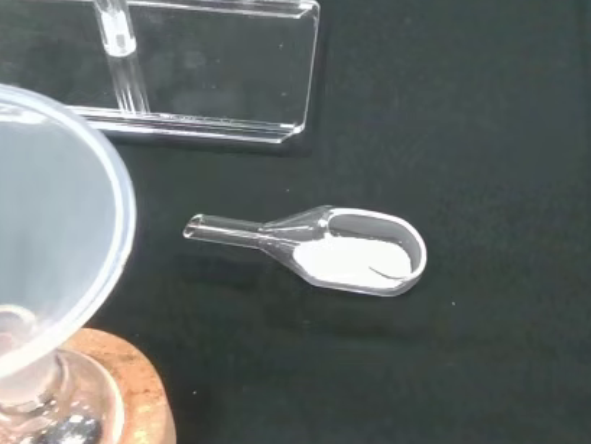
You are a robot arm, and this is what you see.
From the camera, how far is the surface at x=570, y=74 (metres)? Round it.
0.46 m from the camera.
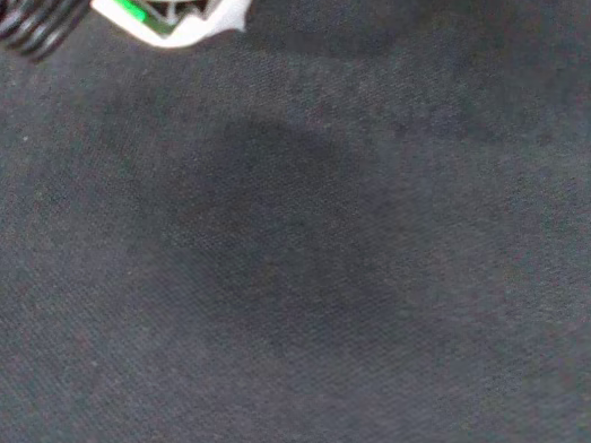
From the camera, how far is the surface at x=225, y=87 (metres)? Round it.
0.14 m from the camera.
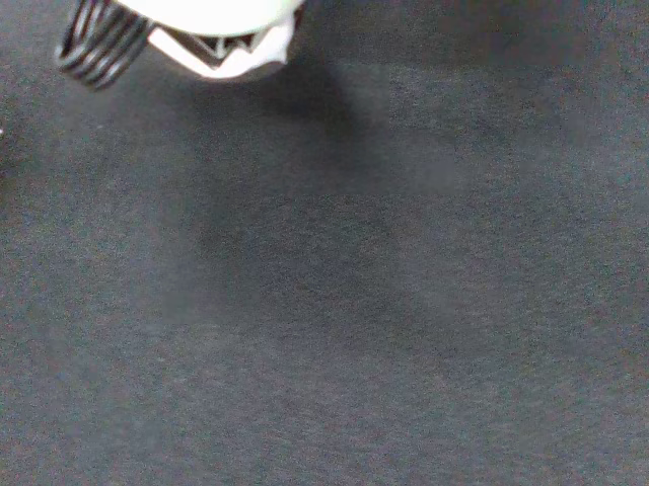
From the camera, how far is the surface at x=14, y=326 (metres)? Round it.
0.10 m from the camera.
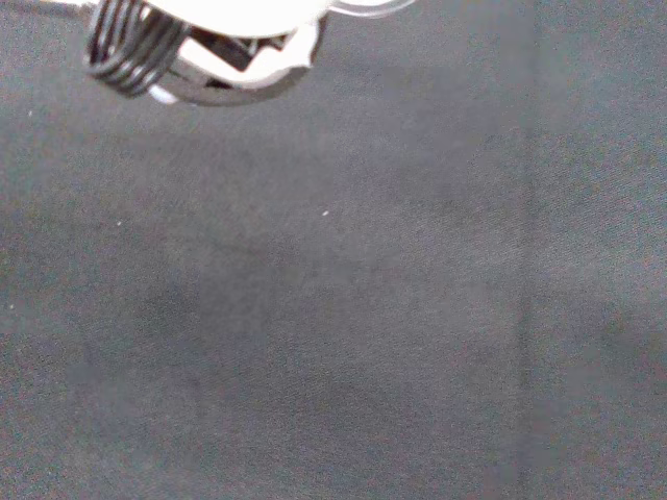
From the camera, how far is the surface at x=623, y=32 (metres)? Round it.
0.27 m from the camera.
